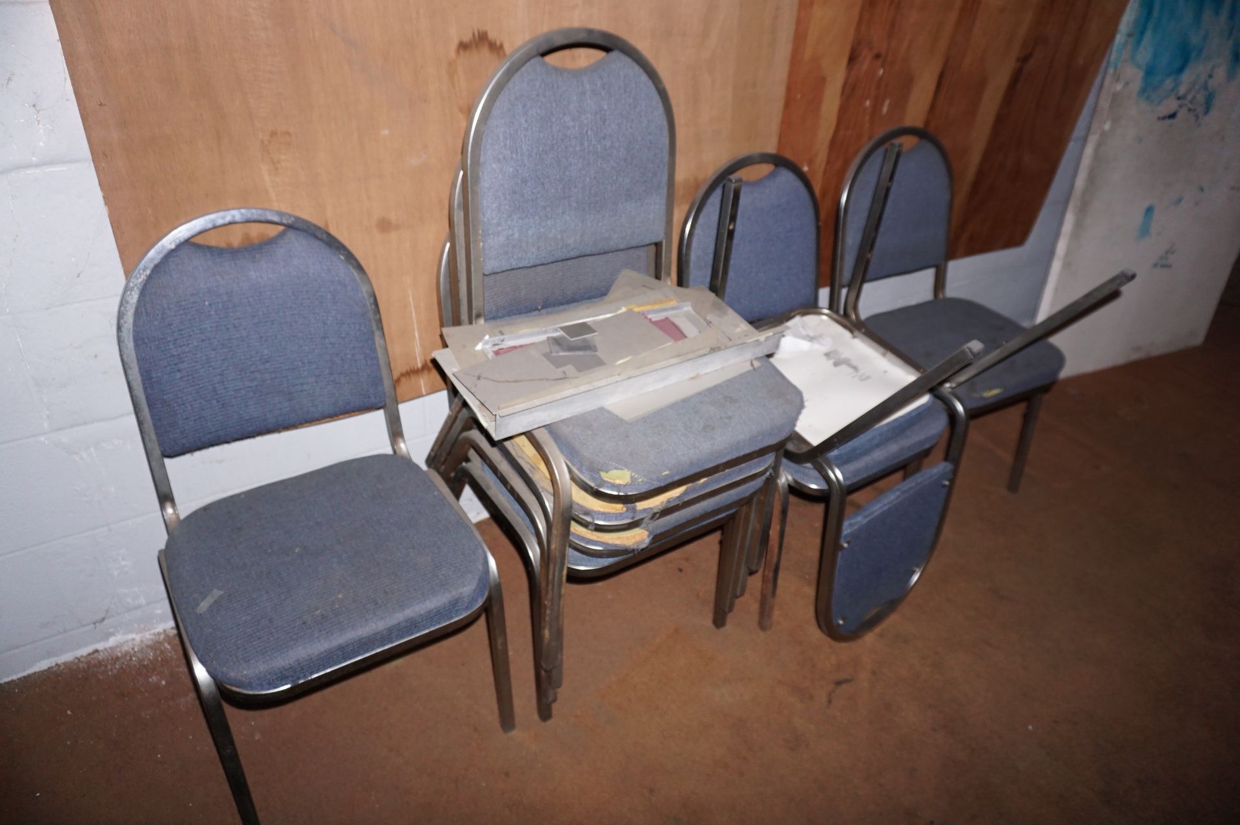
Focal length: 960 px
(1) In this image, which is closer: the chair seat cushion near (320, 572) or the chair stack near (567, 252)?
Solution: Looks like the chair seat cushion.
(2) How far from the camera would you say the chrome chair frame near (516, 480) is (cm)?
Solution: The camera is 138 cm from the chrome chair frame near (516, 480).
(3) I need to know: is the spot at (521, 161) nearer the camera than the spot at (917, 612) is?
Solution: yes
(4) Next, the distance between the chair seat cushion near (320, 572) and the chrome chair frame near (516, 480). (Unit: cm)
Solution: Straight line: 30 cm.
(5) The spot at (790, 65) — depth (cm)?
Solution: Its depth is about 170 cm.
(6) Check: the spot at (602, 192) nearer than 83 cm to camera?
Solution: no
